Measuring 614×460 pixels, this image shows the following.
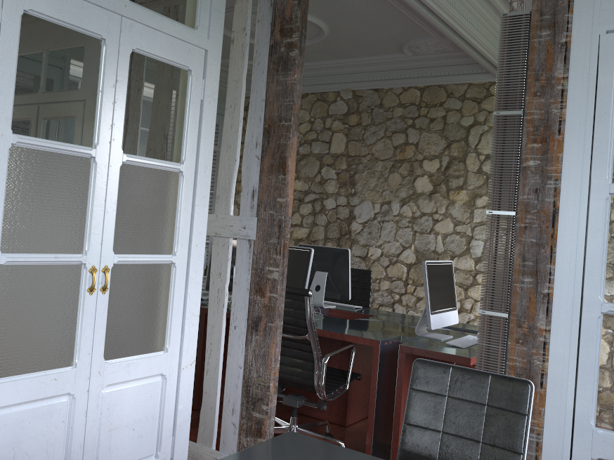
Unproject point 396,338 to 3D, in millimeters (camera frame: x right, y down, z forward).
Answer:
(553, 672, 3883)

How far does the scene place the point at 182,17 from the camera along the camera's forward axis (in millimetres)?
2851

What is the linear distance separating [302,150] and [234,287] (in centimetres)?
347

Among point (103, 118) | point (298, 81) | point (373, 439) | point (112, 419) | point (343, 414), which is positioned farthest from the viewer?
point (343, 414)

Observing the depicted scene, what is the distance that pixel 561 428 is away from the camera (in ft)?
7.67

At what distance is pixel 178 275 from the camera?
294cm

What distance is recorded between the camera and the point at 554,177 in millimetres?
2371

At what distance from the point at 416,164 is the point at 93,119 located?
12.7 feet

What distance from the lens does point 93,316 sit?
2546 millimetres

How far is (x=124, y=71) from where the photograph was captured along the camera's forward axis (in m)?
2.58

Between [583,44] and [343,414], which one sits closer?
[583,44]

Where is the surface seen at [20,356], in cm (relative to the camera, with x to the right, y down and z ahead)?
(-106, 47, 230)

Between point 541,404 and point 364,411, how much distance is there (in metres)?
2.37

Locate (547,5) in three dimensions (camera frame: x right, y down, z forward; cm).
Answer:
(93, -87, 240)

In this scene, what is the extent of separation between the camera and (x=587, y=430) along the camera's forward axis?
2.29m

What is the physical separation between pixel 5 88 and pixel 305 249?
260 cm

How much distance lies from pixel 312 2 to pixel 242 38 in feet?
4.42

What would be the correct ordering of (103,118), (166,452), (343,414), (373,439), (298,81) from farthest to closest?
(343,414) > (373,439) > (298,81) > (166,452) > (103,118)

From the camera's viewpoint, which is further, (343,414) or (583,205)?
(343,414)

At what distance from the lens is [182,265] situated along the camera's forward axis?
9.69ft

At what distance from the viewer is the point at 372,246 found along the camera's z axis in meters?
6.08

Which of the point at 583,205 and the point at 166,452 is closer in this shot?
the point at 583,205

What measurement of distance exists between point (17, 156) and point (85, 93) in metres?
0.39
